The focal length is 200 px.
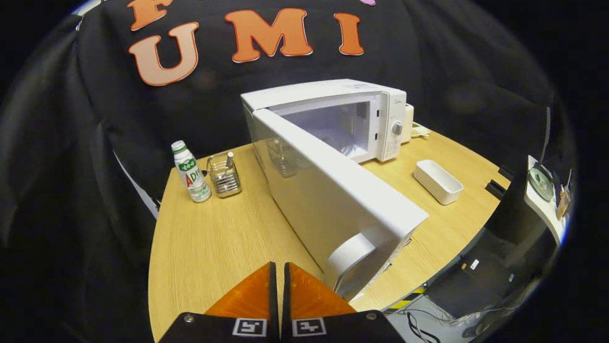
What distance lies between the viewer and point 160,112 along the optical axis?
0.64 m

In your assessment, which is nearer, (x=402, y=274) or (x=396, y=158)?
(x=402, y=274)

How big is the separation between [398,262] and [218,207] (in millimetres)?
435

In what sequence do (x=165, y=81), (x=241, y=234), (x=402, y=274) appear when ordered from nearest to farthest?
(x=402, y=274), (x=241, y=234), (x=165, y=81)

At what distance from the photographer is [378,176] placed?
1.771ft

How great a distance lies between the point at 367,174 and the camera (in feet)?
0.55

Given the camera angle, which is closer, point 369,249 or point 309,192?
point 369,249

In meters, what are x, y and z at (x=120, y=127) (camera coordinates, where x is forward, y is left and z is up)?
(0.575, 0.772, 0.238)

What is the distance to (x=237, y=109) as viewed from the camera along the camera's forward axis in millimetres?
769

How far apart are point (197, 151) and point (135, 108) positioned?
0.38 metres

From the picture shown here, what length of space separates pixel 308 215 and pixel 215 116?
0.69 metres

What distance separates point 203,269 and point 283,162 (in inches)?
10.85

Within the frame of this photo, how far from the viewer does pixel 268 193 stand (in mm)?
514

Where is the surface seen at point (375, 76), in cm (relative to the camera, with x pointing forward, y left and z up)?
(90.9, -39.0, 56.7)

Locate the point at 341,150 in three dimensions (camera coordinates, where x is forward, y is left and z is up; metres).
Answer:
(0.586, -0.109, 0.071)

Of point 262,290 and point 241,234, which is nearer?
point 262,290

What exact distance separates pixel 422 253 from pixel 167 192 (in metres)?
0.73

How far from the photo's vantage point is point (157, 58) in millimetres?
509

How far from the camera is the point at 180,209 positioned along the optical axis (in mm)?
475

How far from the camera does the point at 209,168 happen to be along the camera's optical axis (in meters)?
0.56

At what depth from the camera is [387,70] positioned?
35.51 inches

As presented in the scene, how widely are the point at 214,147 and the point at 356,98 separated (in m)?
0.65

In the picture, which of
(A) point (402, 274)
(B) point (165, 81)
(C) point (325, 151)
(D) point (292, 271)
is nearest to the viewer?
(D) point (292, 271)
